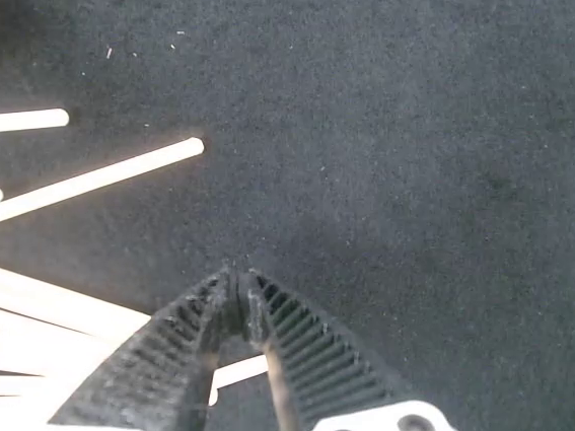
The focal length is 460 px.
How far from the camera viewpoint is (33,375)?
5.80 inches

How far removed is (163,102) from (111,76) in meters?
0.02

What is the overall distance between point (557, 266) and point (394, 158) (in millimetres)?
67

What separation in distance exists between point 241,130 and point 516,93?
10.0cm

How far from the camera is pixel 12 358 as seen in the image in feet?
0.48

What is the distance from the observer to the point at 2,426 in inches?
5.71

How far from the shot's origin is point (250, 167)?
0.16 meters

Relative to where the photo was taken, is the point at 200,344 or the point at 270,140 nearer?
the point at 200,344

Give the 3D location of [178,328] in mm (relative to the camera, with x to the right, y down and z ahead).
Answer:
(-25, 26, 104)

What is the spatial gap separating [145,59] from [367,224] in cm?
9.7

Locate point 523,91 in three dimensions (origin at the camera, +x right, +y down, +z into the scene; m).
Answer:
(0.085, -0.045, 0.169)

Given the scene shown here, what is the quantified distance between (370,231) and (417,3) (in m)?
0.09

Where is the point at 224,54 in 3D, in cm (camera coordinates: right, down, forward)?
(-2.2, -5.7, 16.3)

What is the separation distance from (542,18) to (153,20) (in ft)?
0.46

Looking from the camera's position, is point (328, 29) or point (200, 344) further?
point (328, 29)

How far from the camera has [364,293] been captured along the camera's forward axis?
0.16 meters

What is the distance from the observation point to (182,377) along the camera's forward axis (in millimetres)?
89

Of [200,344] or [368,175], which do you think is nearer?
[200,344]

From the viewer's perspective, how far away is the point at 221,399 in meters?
0.15

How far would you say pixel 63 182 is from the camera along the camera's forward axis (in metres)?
0.15

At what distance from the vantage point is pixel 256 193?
159mm
